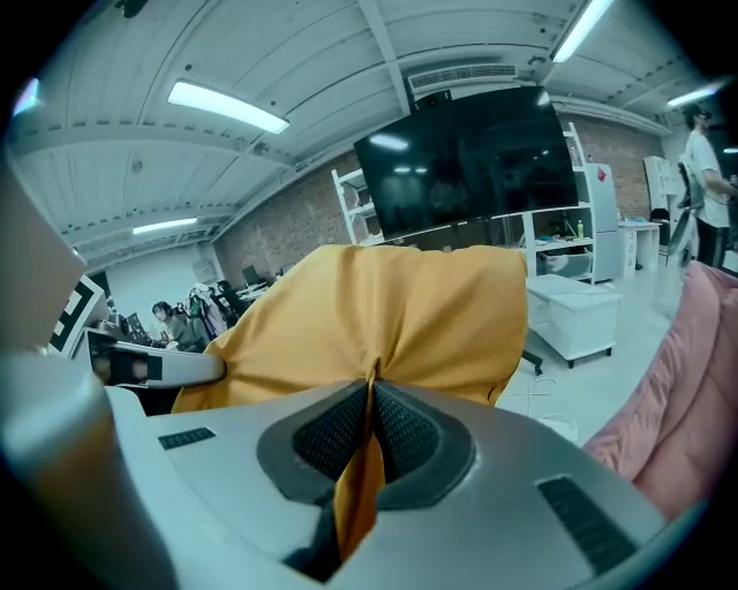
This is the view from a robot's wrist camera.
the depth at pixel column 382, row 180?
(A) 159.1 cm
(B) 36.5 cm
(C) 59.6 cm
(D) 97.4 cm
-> D
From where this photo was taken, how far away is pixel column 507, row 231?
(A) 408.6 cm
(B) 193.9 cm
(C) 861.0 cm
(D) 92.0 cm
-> B
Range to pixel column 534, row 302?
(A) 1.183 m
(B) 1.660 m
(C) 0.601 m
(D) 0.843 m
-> A
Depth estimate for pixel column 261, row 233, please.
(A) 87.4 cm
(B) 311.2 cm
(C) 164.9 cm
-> B
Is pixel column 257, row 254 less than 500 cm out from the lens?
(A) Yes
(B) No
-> A
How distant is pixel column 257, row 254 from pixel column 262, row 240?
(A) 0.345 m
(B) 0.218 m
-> A
